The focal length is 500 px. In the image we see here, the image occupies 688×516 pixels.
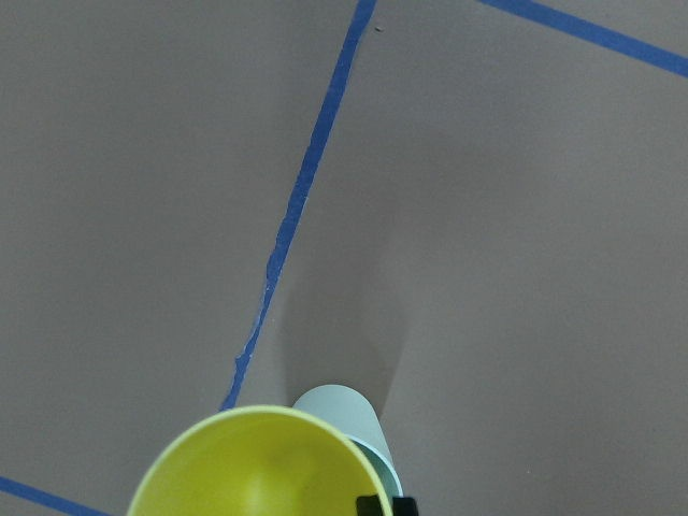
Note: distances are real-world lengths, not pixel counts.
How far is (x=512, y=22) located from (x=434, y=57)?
4.9 cm

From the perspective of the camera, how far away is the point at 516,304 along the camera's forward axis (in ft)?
1.029

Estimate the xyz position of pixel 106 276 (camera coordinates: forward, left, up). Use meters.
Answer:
(0.319, 0.153, -0.013)

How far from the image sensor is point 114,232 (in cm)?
31.5

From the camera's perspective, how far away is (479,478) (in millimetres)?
331

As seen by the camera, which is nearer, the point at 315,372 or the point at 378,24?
the point at 378,24

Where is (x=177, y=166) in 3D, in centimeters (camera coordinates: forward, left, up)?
(30.7, 10.3, 5.6)

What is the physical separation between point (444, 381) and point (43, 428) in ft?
0.893

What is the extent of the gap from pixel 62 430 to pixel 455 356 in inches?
10.57

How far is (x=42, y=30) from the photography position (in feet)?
0.978

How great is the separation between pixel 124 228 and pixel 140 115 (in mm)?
71

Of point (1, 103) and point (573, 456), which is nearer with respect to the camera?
point (1, 103)

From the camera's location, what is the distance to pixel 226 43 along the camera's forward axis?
0.971 feet

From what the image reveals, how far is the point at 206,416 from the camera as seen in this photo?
33.0 centimetres

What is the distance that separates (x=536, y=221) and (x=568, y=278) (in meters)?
0.042

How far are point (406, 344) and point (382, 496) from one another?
163mm

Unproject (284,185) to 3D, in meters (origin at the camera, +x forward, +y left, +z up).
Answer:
(0.307, 0.037, 0.044)

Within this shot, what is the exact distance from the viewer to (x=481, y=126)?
0.979ft

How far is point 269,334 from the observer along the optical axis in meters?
0.321

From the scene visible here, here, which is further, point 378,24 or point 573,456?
point 573,456

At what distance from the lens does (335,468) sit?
0.213 m
